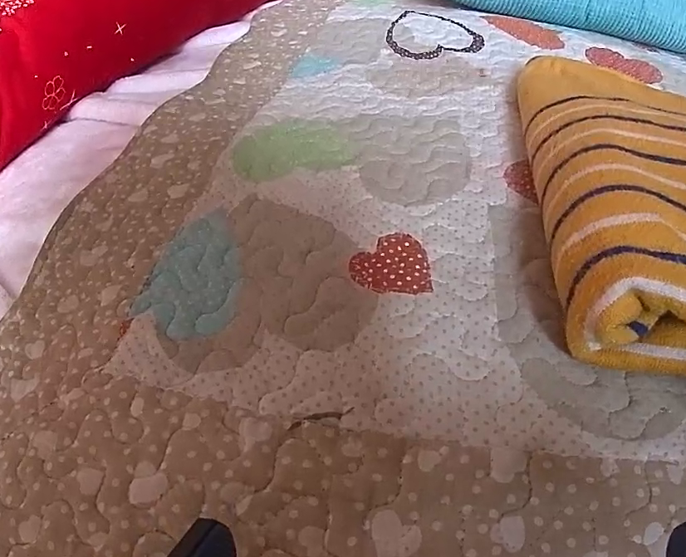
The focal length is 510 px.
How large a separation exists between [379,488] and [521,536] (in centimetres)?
5.2

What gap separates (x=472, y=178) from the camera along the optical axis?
0.303 metres

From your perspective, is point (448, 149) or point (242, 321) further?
point (448, 149)

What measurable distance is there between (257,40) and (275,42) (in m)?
0.026

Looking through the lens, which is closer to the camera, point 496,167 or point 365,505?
point 365,505

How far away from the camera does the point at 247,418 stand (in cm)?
18.9

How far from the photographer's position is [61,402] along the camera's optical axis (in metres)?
0.201

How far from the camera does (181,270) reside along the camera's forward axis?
0.856 feet

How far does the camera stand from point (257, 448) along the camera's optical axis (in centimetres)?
17.9

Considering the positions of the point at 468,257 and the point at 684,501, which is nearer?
the point at 684,501

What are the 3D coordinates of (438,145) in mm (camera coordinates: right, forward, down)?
(61, 338, -92)

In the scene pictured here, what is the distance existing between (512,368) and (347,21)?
48.8cm

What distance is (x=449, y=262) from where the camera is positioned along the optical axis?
24.8cm

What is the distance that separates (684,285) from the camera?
15.3cm

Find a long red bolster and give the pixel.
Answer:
(44, 68)

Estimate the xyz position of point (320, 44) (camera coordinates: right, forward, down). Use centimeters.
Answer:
(-3.5, 50.5, -25.0)

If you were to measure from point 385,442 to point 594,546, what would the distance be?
83mm

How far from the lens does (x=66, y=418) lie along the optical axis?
193 millimetres
